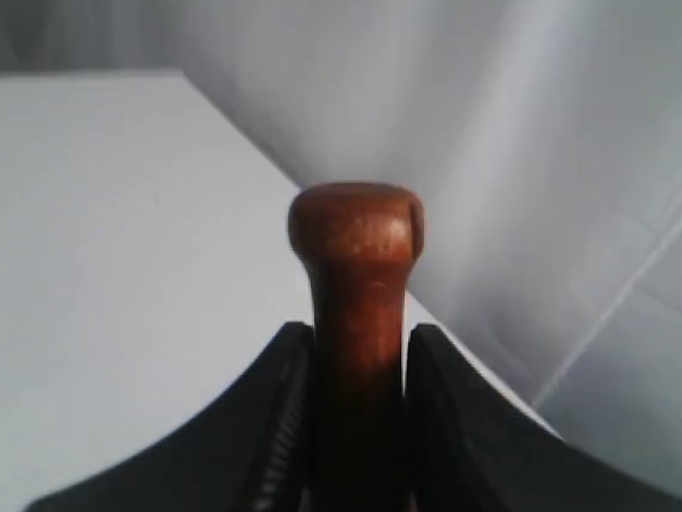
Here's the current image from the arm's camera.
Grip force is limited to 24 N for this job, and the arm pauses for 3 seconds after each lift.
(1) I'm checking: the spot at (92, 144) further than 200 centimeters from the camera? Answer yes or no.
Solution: no
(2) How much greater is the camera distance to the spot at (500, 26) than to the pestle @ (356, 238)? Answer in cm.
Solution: The distance from the camera to the spot at (500, 26) exceeds that to the pestle @ (356, 238) by 50.9 centimeters.
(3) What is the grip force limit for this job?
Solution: The grip force limit is 24 N.
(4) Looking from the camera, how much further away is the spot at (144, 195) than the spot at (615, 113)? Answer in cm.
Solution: The camera's distance to the spot at (144, 195) is greater than its distance to the spot at (615, 113) by 16.0 centimeters.
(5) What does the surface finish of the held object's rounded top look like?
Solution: Smooth and slightly shiny
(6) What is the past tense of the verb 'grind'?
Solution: Ground
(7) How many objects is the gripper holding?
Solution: The gripper is holding one object.
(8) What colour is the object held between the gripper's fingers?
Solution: It is reddish-brown.
